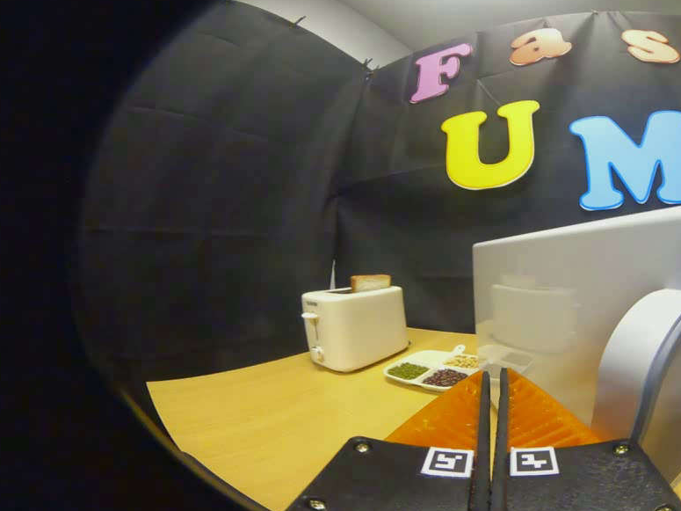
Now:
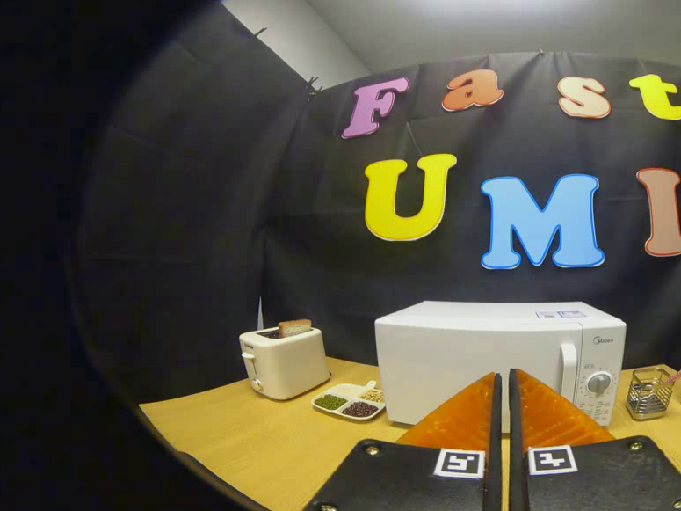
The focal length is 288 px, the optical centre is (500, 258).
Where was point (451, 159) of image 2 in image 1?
[533, 105]
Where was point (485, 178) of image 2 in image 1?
[572, 120]
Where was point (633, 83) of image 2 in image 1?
out of view
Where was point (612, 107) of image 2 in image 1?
[680, 54]
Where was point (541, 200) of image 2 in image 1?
[636, 136]
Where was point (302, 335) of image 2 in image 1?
[379, 291]
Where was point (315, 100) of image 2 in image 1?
[373, 77]
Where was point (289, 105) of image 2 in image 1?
[348, 83]
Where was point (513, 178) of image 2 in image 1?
[602, 117]
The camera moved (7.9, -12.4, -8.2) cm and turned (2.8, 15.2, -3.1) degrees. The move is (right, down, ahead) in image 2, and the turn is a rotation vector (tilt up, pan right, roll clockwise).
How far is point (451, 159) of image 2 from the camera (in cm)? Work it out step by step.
Match in image 1: (533, 105)
Lens distortion: too large to triangulate
Depth by eye ≈ 84.1 cm
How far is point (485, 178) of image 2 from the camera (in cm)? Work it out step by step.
Match in image 1: (572, 120)
Lens distortion: too large to triangulate
Depth by eye ≈ 82.5 cm
